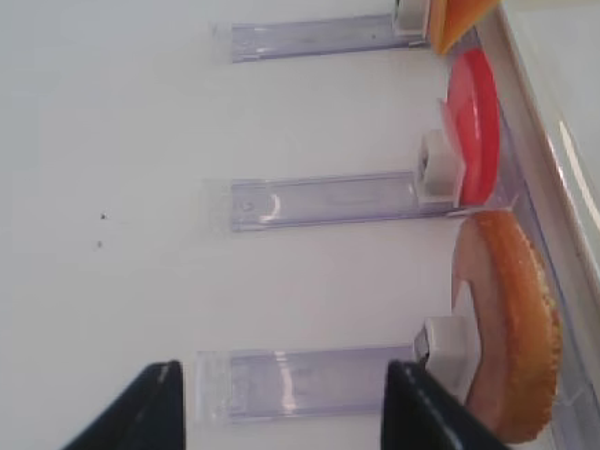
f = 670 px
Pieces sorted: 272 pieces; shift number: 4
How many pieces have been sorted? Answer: 272 pieces
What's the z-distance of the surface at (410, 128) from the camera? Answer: 43.7 centimeters.
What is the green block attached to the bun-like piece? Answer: That block is white, not green.
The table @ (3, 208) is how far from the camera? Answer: 42.8 centimeters.
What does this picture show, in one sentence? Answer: Dark gripper fingers reach over a white surface with clear plastic strips, along which sit white blocks attached to a brown bun-like piece, a red piece and an orange piece.
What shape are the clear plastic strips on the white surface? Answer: Long, narrow rectangles
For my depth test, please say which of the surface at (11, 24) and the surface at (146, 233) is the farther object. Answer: The surface at (11, 24).
